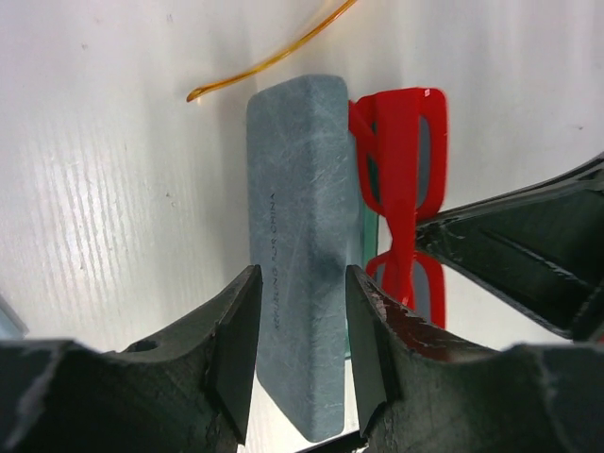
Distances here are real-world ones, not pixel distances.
distance from point (534, 306) to point (125, 24) is roughly 23.2cm
distance from point (37, 213) to point (76, 25) is roughly 9.3cm
distance from point (241, 233) to point (288, 105) is roughly 9.5cm
The camera depth at point (37, 213) is 18.1cm.
Relative to the camera, point (534, 306) sits at a depth of 15.7cm.
The distance between the lens and point (76, 25) is 17.3cm.
